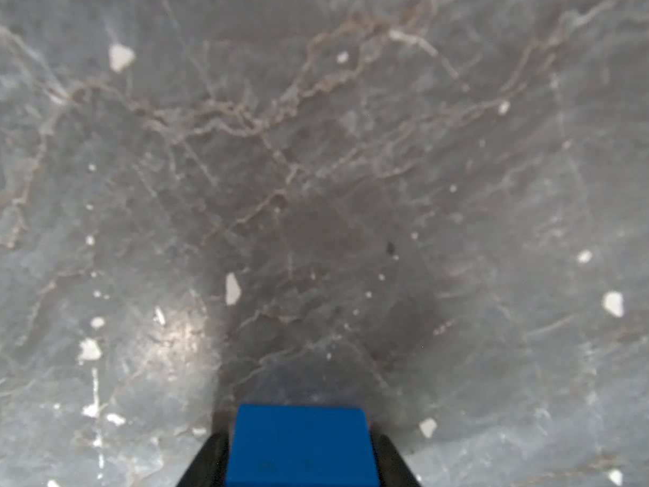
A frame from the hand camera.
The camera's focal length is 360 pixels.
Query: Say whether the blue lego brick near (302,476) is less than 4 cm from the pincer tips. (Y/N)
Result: Y
